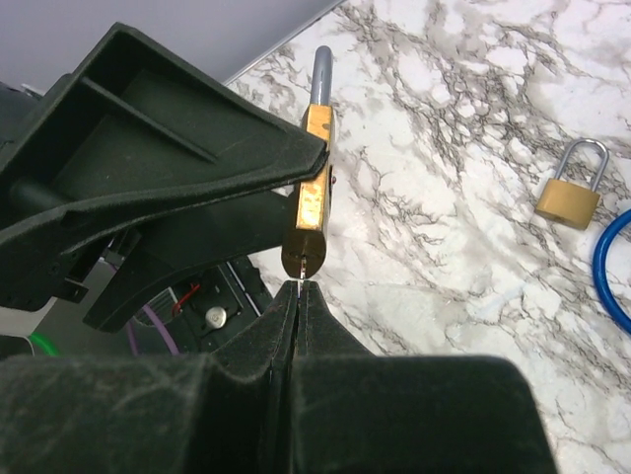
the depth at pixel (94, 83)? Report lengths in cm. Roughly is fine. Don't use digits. twelve centimetres
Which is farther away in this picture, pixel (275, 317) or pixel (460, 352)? pixel (460, 352)
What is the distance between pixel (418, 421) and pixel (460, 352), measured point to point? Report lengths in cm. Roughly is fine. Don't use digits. forty-five centimetres
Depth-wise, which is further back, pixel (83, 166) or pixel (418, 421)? pixel (83, 166)
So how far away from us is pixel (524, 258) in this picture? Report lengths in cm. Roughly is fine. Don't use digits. forty-five centimetres
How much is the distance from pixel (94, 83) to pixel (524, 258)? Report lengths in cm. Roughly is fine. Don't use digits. forty-six centimetres
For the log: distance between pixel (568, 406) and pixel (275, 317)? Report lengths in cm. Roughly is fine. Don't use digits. forty-two centimetres
